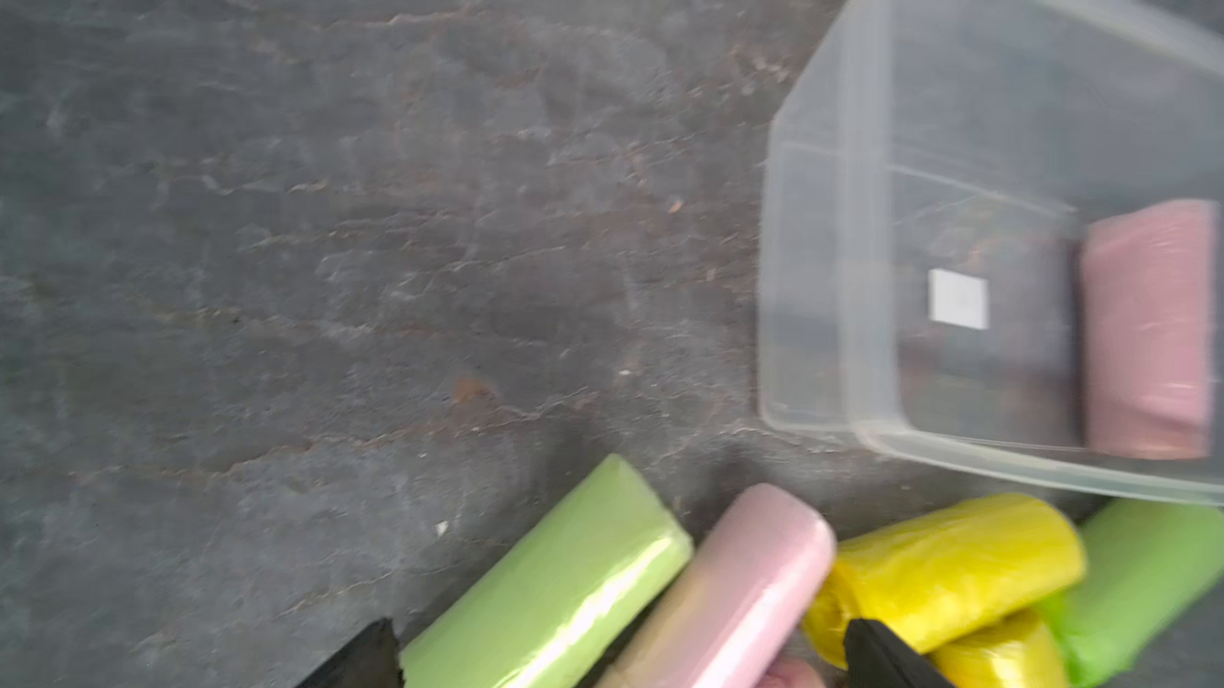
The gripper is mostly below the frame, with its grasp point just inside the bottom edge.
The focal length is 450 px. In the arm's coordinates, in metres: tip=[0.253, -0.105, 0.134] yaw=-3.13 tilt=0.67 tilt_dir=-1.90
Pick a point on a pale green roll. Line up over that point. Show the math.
Pale green roll: at (538, 627)
Where the gripper would land: (560, 567)
Gap right in the image ≈ -0.008 m
Gap up in the image ≈ -0.020 m
Image right, in the arm's axes = (cos(yaw), sin(yaw)) = (cos(-3.13), sin(-3.13)) = (-1.000, -0.012)
Image up, in the arm's axes = (-sin(yaw), cos(yaw)) = (0.012, -1.000)
Move = gap right × image right + gap up × image up = -0.008 × (-1.000, -0.012) + (-0.020) × (0.012, -1.000) = (0.008, 0.020) m
Goal = tip + move = (0.253, -0.105) + (0.008, 0.020) = (0.261, -0.085) m
Distance to move = √(0.008² + 0.020²) = 0.022 m
Lined up to begin with (within 0.02 m)? 0.022 ≥ 0.02, so no
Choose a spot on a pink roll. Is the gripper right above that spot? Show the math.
Pink roll: at (698, 632)
Where the gripper would land: (560, 567)
Gap right in the image ≈ 0.057 m
Gap up in the image ≈ -0.026 m
Image right, in the arm's axes = (cos(yaw), sin(yaw)) = (cos(-3.13), sin(-3.13)) = (-1.000, -0.012)
Image up, in the arm's axes = (-sin(yaw), cos(yaw)) = (0.012, -1.000)
Move = gap right × image right + gap up × image up = 0.057 × (-1.000, -0.012) + (-0.026) × (0.012, -1.000) = (-0.057, 0.025) m
Goal = tip + move = (0.253, -0.105) + (-0.057, 0.025) = (0.196, -0.080) m
Distance to move = √((-0.057)² + 0.025²) = 0.062 m
Lined up (within 0.02 m)? 0.062 ≥ 0.02, so no
